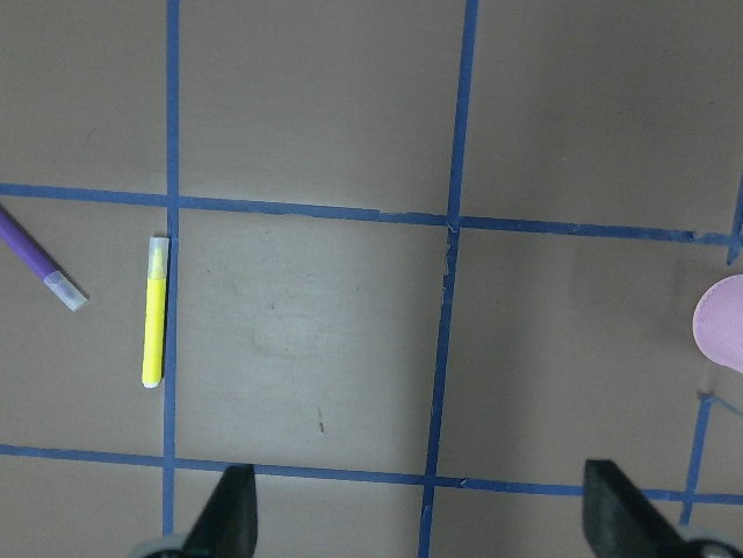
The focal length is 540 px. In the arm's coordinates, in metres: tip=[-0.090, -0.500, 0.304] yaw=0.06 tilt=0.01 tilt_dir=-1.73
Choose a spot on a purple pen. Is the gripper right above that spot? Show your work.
Purple pen: pixel (14, 235)
Where the gripper would land: (392, 304)
Error right in the image ≈ -0.322 m
Error up in the image ≈ 0.067 m
Image right, in the arm's axes = (cos(yaw), sin(yaw)) = (cos(0.06), sin(0.06)) = (0.998, 0.060)
Image up, in the arm's axes = (-sin(yaw), cos(yaw)) = (-0.060, 0.998)
Move = error right * image right + error up * image up = -0.322 * (0.998, 0.060) + 0.067 * (-0.060, 0.998) = (-0.325, 0.048) m
Target = tip + move = (-0.090, -0.500) + (-0.325, 0.048) = (-0.415, -0.452) m
Distance to move = sqrt((-0.325)^2 + 0.048^2) = 0.329 m
Lined up (within 0.02 m)? 0.329 >= 0.02, so no
